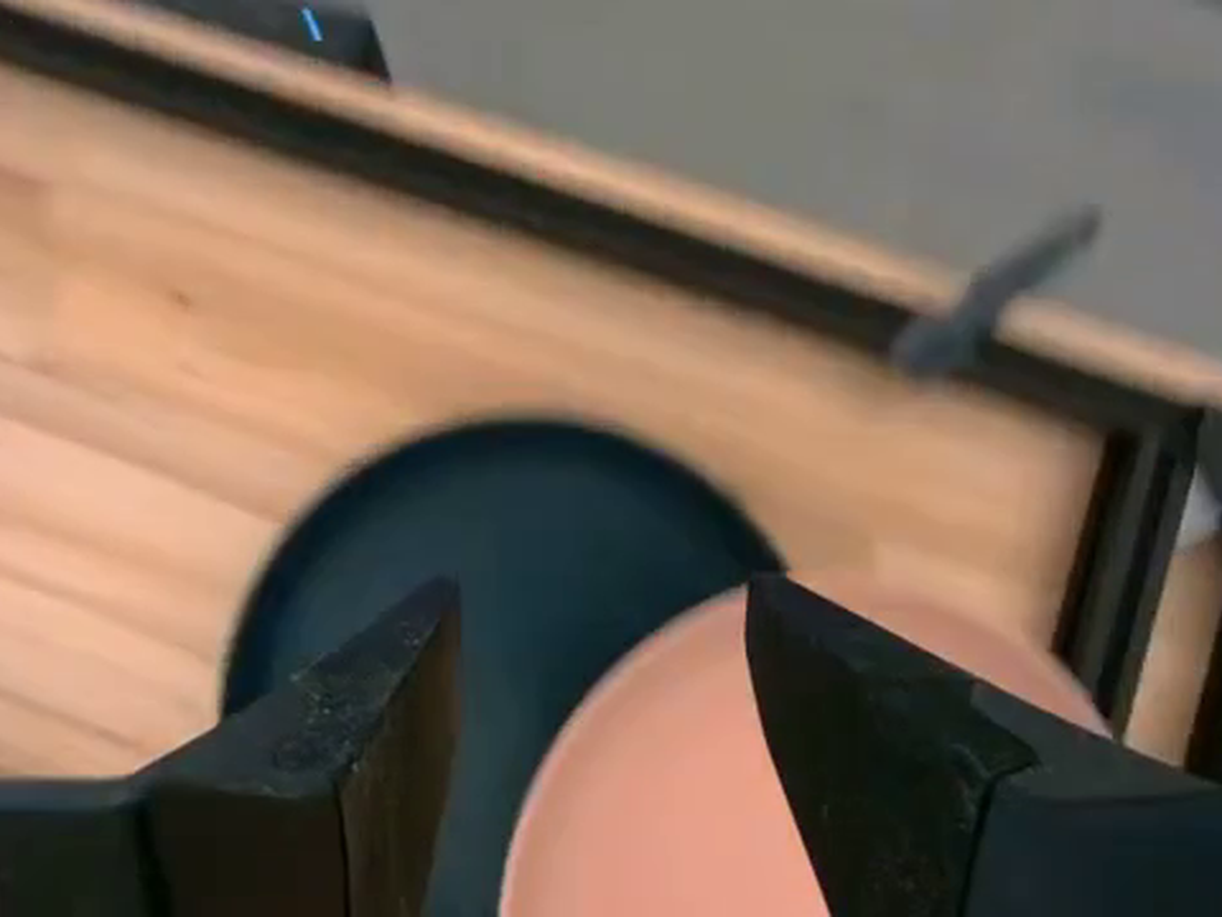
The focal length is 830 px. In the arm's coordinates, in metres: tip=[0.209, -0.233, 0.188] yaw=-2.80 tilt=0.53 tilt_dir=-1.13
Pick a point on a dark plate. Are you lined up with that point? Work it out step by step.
Dark plate: pixel (584, 536)
Going straight down, the gripper lands at: (599, 604)
Gap right in the image ≈ -0.005 m
Gap up in the image ≈ 0.025 m
Image right, in the arm's axes = (cos(yaw), sin(yaw)) = (cos(-2.80), sin(-2.80)) = (-0.942, -0.335)
Image up, in the arm's axes = (-sin(yaw), cos(yaw)) = (0.335, -0.942)
Move = gap right × image right + gap up × image up = -0.005 × (-0.942, -0.335) + 0.025 × (0.335, -0.942) = (0.013, -0.022) m
Goal = tip + move = (0.209, -0.233) + (0.013, -0.022) = (0.222, -0.255) m
Distance to move = √(0.013² + (-0.022)²) = 0.026 m
Lined up (within 0.02 m)? 0.026 ≥ 0.02, so no
